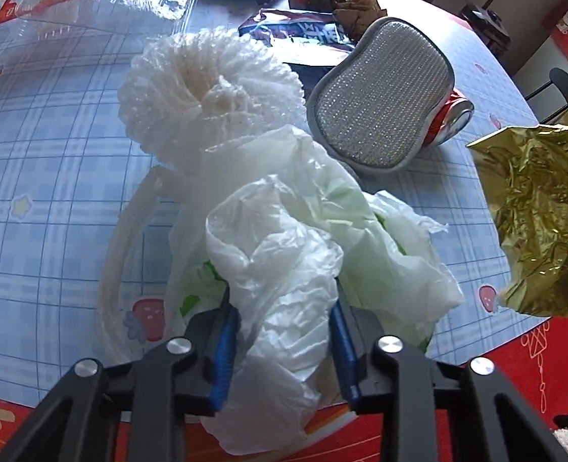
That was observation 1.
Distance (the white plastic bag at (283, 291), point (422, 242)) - 2.6 in
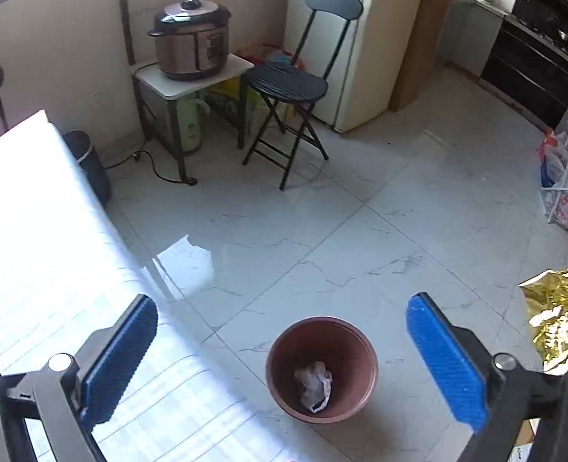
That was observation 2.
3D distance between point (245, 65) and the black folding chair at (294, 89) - 9.7 in
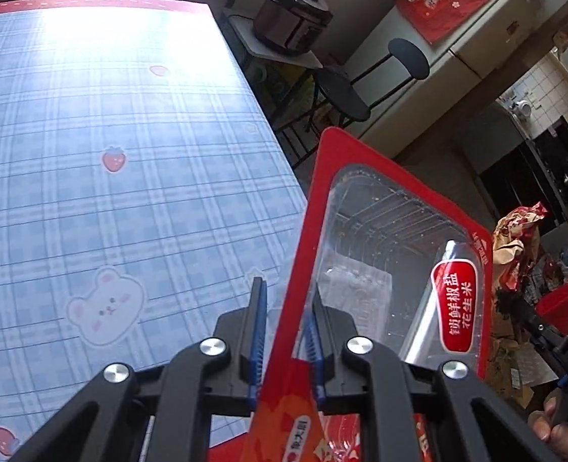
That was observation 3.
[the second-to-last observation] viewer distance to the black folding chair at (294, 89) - 38.6 in
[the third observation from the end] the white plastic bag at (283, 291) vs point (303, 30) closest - the white plastic bag at (283, 291)
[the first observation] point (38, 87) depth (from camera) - 7.2 in
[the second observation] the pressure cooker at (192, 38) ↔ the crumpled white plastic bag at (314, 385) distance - 42.9 in
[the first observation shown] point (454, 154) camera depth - 11.0 in
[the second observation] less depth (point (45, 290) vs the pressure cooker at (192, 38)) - point (45, 290)
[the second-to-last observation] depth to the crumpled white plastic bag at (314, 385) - 29.9 in
